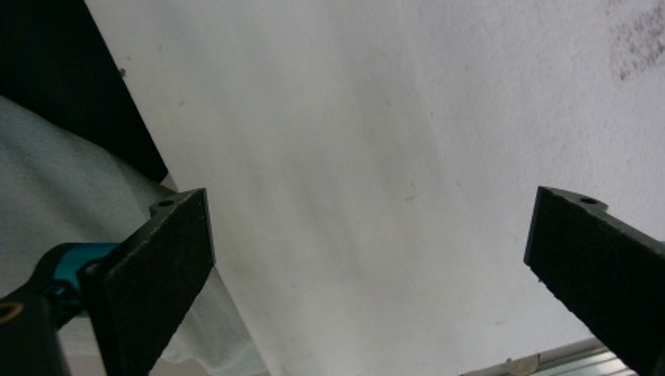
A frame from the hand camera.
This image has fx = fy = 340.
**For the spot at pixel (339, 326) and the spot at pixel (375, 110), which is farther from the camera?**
The spot at pixel (339, 326).

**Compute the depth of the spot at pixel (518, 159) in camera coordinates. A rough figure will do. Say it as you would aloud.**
Sixteen centimetres.

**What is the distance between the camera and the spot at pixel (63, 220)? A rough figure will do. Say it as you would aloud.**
Twenty-four centimetres.

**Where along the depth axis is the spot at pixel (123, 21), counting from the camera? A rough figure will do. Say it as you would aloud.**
Fourteen centimetres.

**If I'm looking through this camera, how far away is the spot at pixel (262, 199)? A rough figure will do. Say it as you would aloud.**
Sixteen centimetres.

